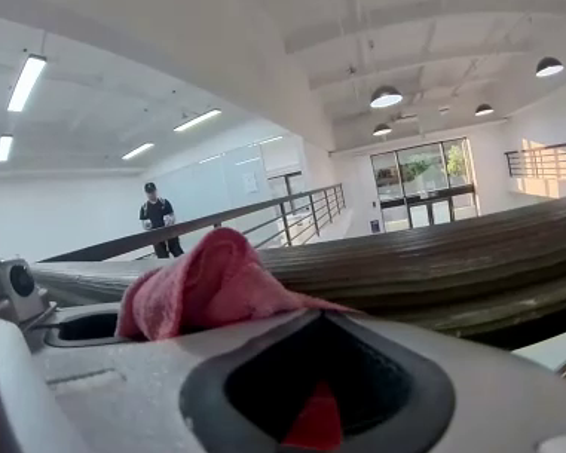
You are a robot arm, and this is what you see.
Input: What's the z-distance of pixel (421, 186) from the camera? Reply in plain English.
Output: Measured from the camera, pixel (421, 186) is 21.3 ft away.
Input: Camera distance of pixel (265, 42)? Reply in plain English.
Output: The camera depth at pixel (265, 42) is 8.4 ft.
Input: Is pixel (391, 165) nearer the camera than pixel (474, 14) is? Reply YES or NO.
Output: NO
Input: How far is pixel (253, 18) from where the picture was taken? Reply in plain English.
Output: Measured from the camera, pixel (253, 18) is 7.2 ft away.
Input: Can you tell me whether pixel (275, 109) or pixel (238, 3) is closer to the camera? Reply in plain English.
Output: The nearer to the camera, of pixel (275, 109) and pixel (238, 3), is pixel (238, 3).
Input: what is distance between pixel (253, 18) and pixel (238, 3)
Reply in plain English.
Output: The estimated distance from pixel (238, 3) to pixel (253, 18) is 1.2 ft.
